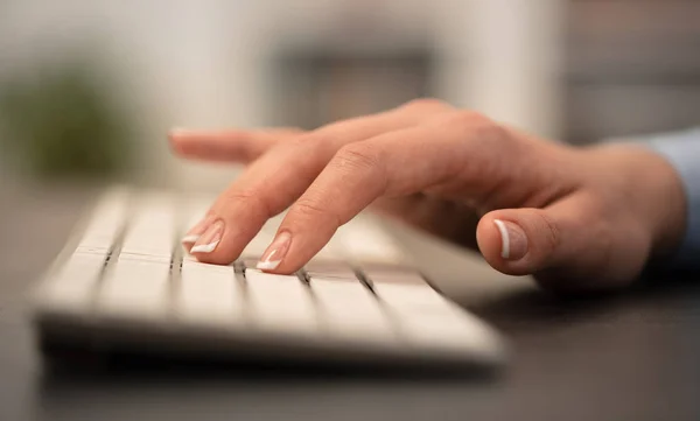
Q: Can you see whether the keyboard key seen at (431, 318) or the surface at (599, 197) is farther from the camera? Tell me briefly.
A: The surface at (599, 197) is further away.
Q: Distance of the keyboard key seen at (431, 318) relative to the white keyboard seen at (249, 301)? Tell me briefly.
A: Straight line: 4.7 cm.
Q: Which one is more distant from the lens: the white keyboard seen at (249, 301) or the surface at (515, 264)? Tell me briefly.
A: Farther: the surface at (515, 264)
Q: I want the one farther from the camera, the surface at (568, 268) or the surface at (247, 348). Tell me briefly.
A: The surface at (568, 268) lies farther out.
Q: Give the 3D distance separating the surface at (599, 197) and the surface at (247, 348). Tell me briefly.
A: Best guess: 18.5 cm.
